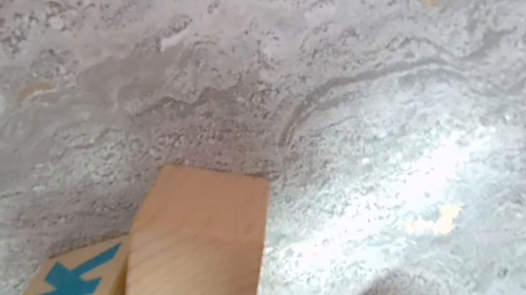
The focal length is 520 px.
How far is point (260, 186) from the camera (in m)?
0.140
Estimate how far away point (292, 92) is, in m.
0.139
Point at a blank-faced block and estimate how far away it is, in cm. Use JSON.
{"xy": [197, 257], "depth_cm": 11.8}
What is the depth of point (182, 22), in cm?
13.2
